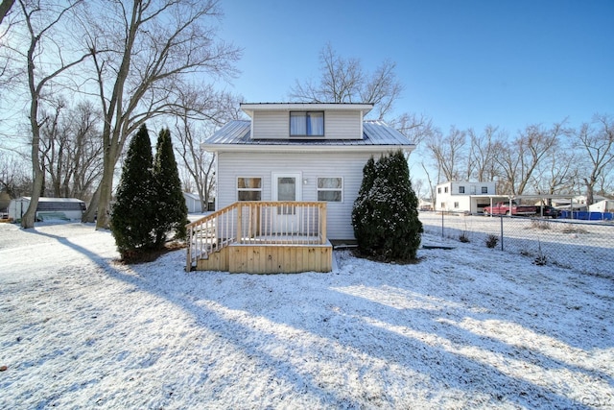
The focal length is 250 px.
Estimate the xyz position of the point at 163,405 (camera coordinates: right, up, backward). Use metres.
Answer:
(-1.15, -1.61, -1.98)

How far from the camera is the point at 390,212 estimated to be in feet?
19.7

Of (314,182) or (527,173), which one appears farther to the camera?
(527,173)

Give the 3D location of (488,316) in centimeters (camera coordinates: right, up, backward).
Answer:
(262, -160, -355)

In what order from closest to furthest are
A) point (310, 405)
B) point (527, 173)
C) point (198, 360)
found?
point (310, 405) → point (198, 360) → point (527, 173)

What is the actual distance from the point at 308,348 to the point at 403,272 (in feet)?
11.1

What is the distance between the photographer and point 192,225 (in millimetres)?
5199

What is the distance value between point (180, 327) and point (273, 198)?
472cm

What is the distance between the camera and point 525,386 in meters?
2.22

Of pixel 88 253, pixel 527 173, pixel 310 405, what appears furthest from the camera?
pixel 527 173

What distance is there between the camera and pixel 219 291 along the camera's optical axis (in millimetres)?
4410

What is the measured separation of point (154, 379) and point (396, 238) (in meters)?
5.30

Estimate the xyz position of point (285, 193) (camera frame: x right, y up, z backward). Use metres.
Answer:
(-0.66, 0.35, -7.58)

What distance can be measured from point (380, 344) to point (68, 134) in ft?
119

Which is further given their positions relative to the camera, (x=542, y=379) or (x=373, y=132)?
(x=373, y=132)

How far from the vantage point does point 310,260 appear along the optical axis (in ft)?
17.8

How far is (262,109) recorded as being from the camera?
8258mm

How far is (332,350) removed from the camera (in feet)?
8.88

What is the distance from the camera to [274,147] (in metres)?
7.16

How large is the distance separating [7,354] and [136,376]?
64.8 inches

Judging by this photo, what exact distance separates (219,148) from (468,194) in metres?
36.0

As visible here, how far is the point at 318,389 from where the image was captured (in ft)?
7.09

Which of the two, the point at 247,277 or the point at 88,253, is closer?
the point at 247,277
